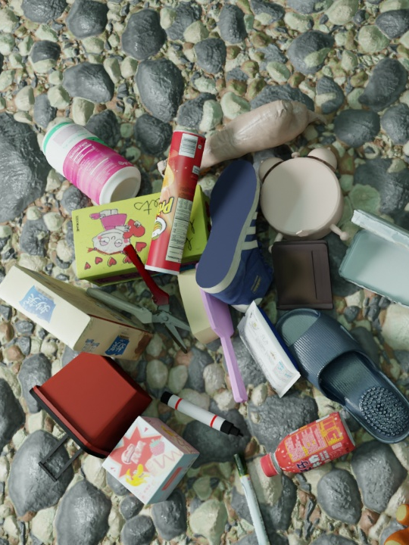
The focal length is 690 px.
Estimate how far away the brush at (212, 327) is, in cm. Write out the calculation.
Edges: (194, 270), (234, 400)
Actual size parallel to the image plane ≈ 21.0 cm
Size in the image = √((234 - 194)² + (400 - 270)²) = 136 px
Depth = focal length × actual size / size in the image = 690 × 21.0 / 136 = 106.5 cm
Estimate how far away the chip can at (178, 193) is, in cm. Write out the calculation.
Edges: (189, 131), (162, 272)
Actual size parallel to the image plane ≈ 21.9 cm
Size in the image = √((189 - 162)² + (272 - 131)²) = 144 px
Depth = focal length × actual size / size in the image = 690 × 21.9 / 144 = 104.9 cm
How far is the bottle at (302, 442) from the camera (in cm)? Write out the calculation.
Edges: (262, 470), (349, 429)
Actual size parallel to the image plane ≈ 14.2 cm
Size in the image = √((349 - 262)² + (470 - 429)²) = 96 px
Depth = focal length × actual size / size in the image = 690 × 14.2 / 96 = 102.1 cm
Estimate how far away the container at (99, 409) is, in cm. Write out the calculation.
Edges: (39, 465), (129, 375)
Actual size parallel to the image plane ≈ 19.6 cm
Size in the image = √((129 - 39)² + (465 - 375)²) = 127 px
Depth = focal length × actual size / size in the image = 690 × 19.6 / 127 = 106.5 cm
